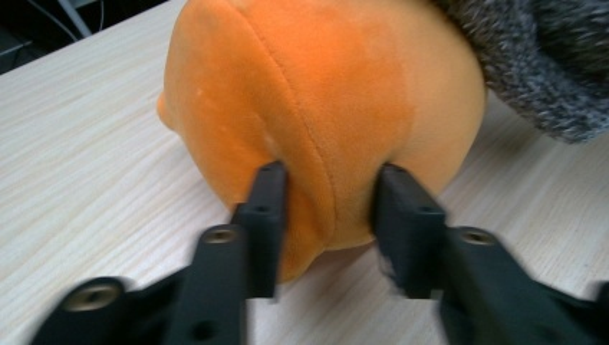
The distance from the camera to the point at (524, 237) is 13.6 cm.
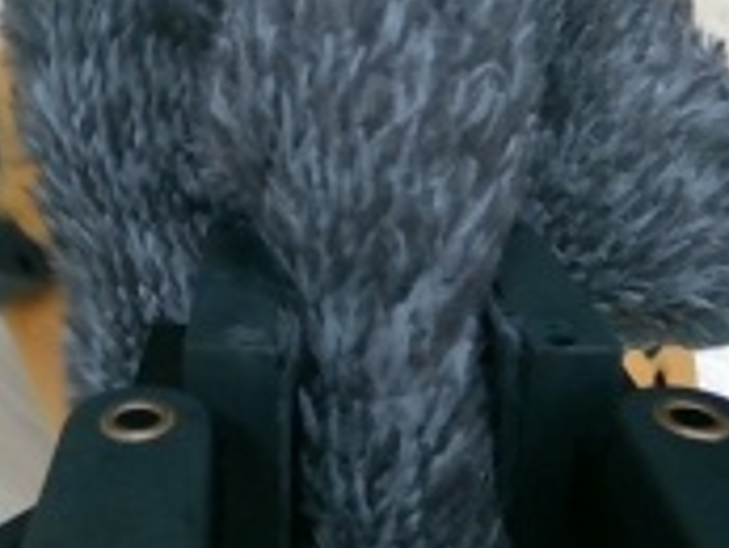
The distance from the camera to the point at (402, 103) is 7.8 cm.
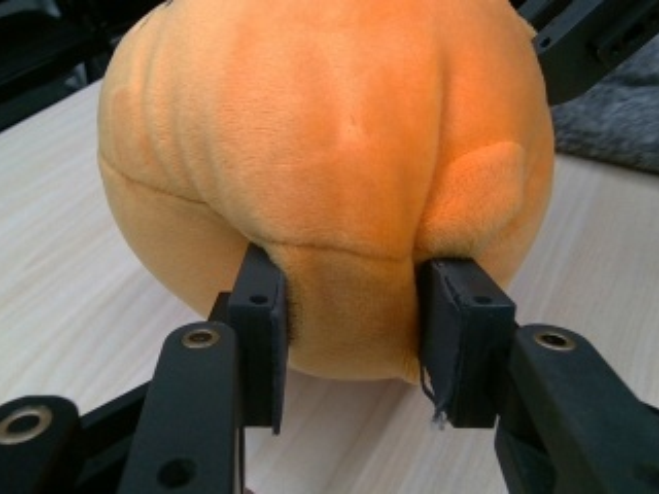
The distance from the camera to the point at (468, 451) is 15.8 cm.
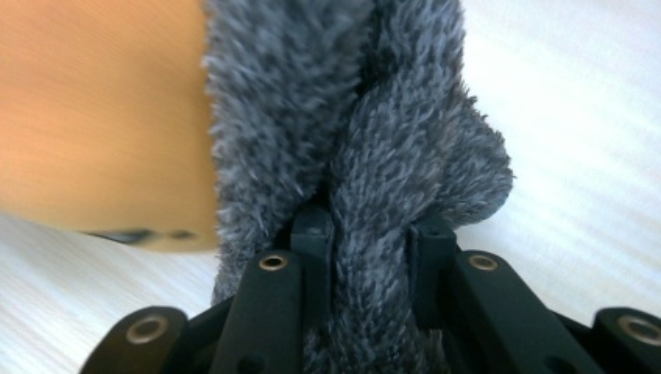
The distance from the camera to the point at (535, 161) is 14.2 cm.
